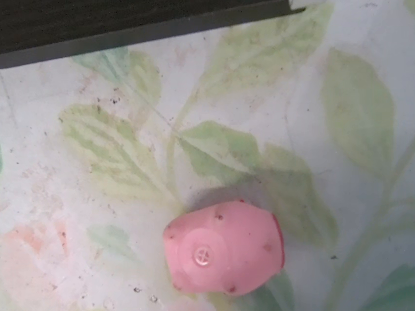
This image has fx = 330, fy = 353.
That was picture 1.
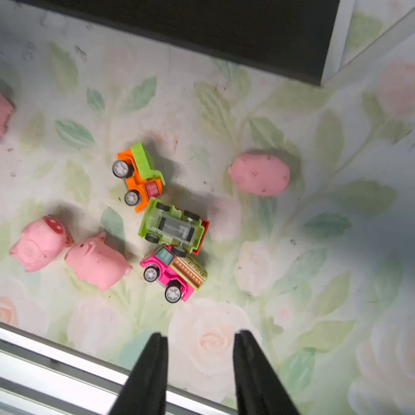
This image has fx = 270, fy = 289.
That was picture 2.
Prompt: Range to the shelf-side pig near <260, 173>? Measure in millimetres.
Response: 211

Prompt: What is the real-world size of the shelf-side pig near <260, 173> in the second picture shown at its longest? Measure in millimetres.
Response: 48

